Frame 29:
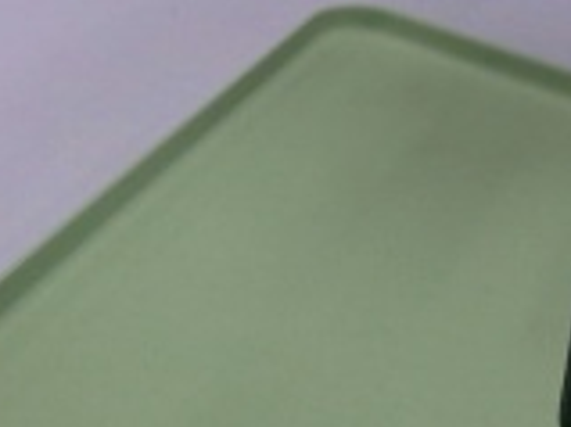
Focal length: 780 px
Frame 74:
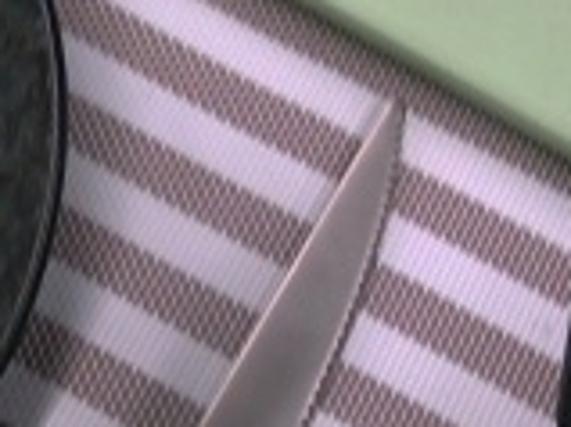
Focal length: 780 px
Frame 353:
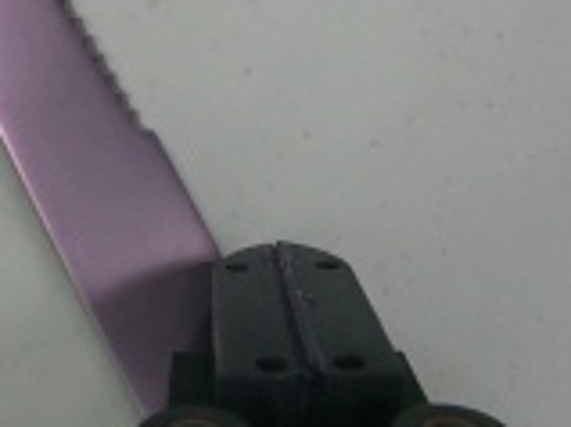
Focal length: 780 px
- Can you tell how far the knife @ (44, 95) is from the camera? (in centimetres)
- 11.6 cm.
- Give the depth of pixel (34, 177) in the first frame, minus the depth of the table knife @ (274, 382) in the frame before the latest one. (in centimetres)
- 16.3 cm.
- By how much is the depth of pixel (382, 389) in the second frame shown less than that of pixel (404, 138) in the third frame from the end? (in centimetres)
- 20.6 cm.
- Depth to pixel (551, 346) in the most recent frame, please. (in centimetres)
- 12.9 cm.
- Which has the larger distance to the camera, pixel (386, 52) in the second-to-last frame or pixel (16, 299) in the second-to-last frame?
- Pixel (386, 52) in the second-to-last frame.
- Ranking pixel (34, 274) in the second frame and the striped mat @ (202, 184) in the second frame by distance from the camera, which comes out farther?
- The striped mat @ (202, 184) in the second frame.
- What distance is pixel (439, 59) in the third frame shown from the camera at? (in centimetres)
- 13.1 cm.
